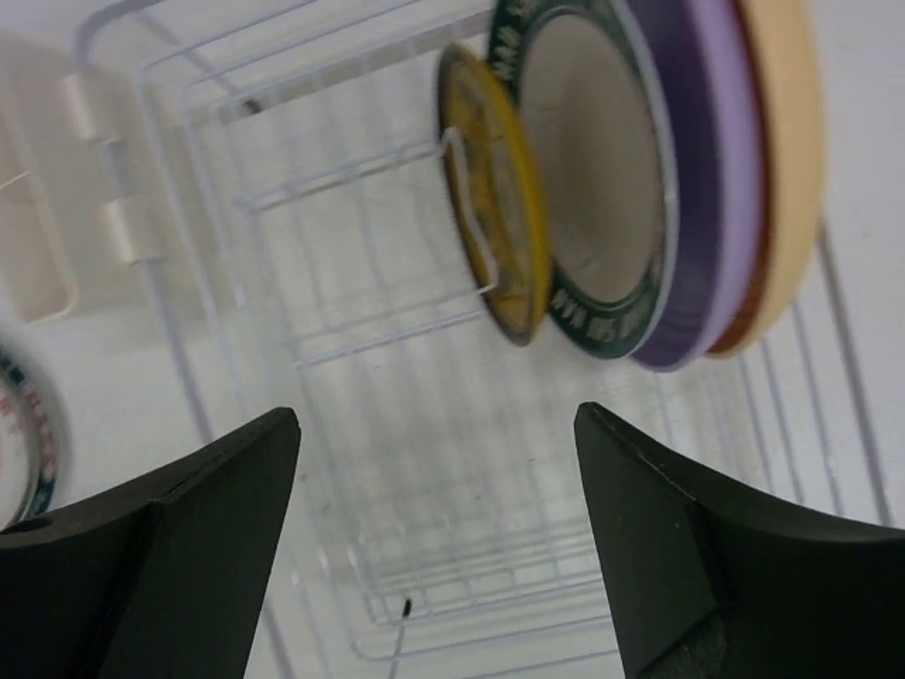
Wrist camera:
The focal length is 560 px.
Q1. which way do i move the gripper sideways to get away from the lavender plate seen at (696, 38)?
A1. Left

Q2. Hey, the gripper's getting a bit close to the tan plate seen at (778, 24) — which way should it scoot sideways to back off?
A2. Left

Q3. Would advancing the gripper 2 inches along its pointing direction carry the fingertips beyond the point level with the tan plate seen at (778, 24)? Answer yes or no.
A3. No

